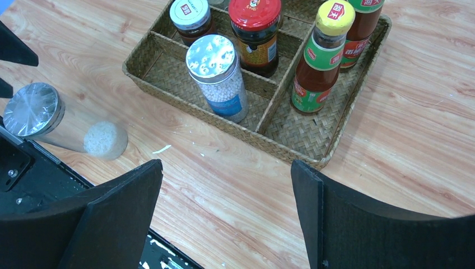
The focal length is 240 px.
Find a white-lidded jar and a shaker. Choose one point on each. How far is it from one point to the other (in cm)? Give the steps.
White-lidded jar: at (212, 58), depth ~ 26.3 cm
Shaker: at (45, 117), depth ~ 27.1 cm
Difference in the image plane ~ 20.1 cm
Depth difference = 27.1 - 26.3 = 0.8 cm
Distance = sqrt(difference in the image plane**2 + depth difference**2) = sqrt(20.1**2 + 0.8**2) = 20.1 cm
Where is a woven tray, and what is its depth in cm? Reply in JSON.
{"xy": [292, 135], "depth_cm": 37.9}
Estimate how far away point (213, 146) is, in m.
0.394
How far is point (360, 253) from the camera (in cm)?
6.8
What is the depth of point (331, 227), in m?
0.087
